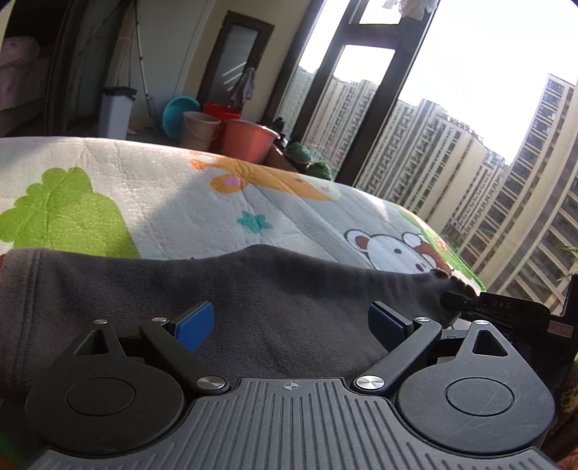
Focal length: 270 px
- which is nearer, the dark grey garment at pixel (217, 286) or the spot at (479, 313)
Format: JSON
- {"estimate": "dark grey garment at pixel (217, 286)"}
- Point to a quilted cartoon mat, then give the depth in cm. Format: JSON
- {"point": [163, 188], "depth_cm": 30.2}
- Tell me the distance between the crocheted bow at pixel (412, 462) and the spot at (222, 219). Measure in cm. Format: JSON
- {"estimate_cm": null}
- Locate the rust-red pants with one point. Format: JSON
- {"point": null}
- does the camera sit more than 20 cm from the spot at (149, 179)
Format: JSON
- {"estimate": true}
